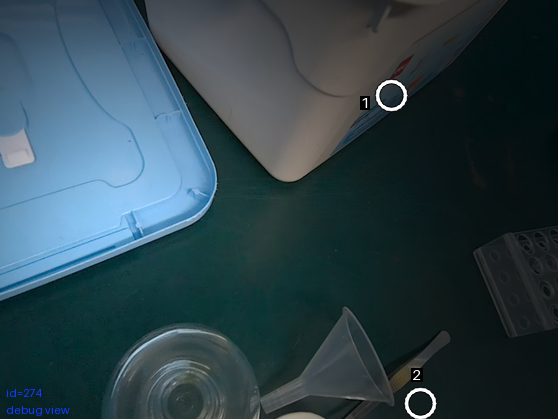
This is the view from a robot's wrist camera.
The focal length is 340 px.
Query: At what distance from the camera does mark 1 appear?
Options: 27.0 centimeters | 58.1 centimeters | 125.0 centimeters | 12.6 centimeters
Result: 27.0 centimeters
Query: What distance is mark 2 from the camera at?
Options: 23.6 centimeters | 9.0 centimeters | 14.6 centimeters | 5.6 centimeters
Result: 23.6 centimeters
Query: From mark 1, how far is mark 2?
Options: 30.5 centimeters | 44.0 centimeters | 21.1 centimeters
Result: 21.1 centimeters
